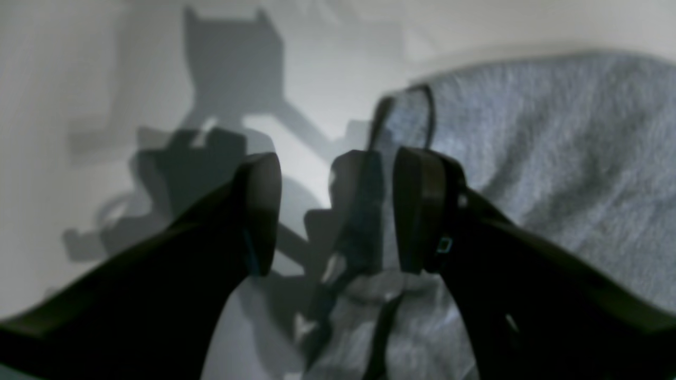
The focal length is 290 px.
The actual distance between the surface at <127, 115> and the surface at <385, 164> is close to 0.12 m.
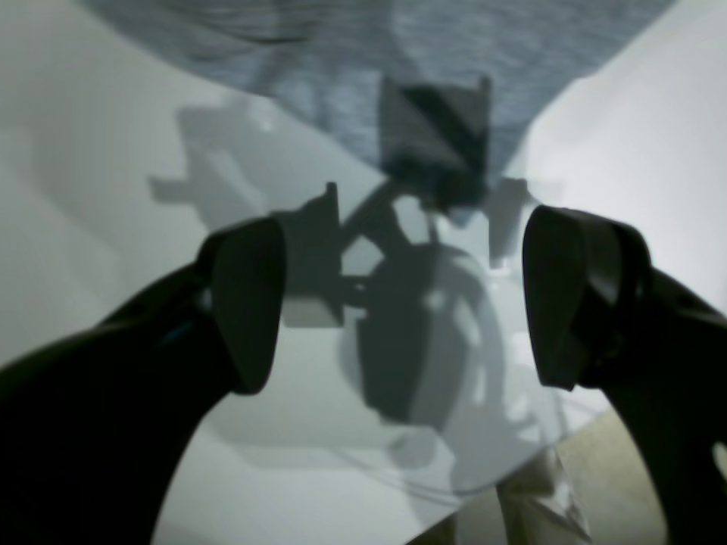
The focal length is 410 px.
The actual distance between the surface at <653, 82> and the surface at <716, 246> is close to 0.09 m.
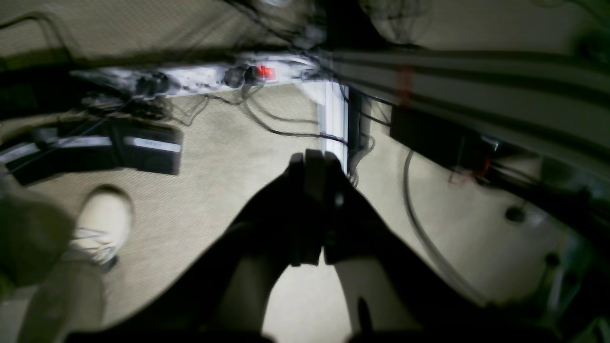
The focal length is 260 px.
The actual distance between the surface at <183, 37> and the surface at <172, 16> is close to 0.03 m.
